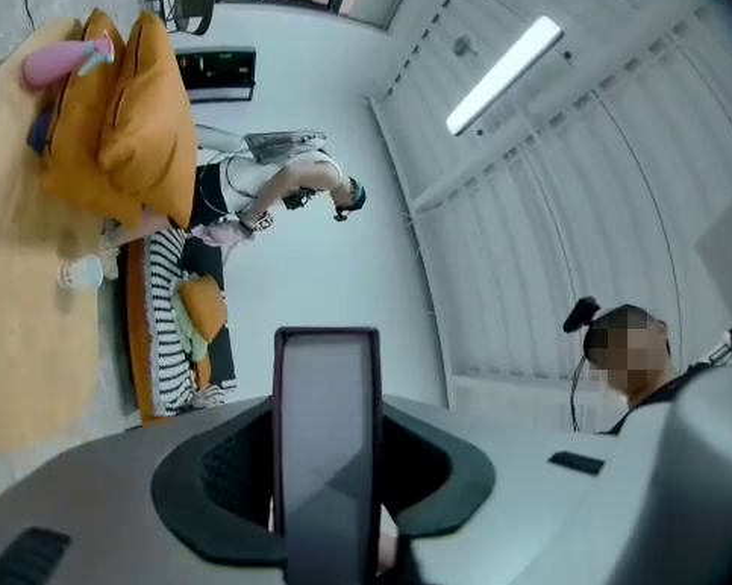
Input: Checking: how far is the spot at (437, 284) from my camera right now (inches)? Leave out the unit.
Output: 97.4
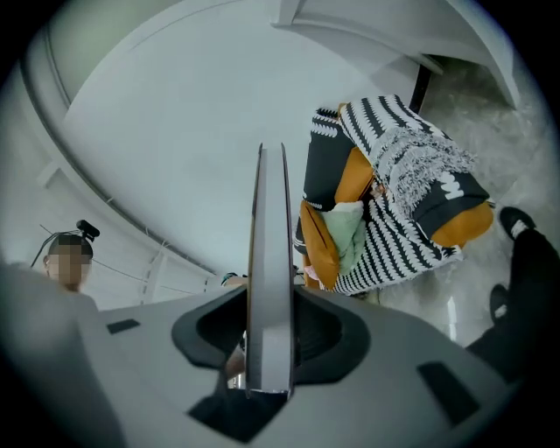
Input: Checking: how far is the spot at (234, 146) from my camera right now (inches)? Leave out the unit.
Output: 26.2
